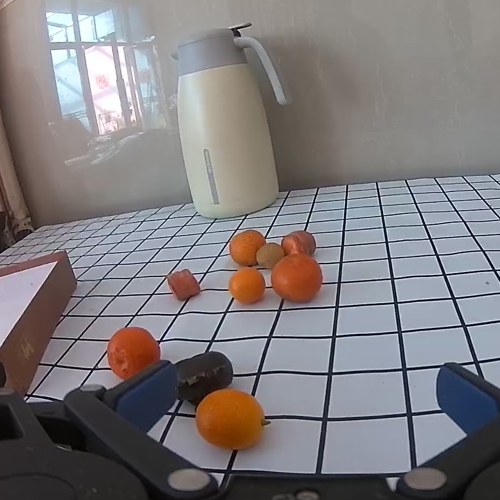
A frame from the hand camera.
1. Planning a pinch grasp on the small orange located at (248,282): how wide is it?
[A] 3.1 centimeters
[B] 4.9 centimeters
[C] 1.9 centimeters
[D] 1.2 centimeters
[A]
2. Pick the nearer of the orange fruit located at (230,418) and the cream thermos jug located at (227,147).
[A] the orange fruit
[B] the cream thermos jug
[A]
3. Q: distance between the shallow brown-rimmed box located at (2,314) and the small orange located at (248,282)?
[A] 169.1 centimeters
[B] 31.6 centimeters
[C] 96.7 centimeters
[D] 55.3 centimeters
[B]
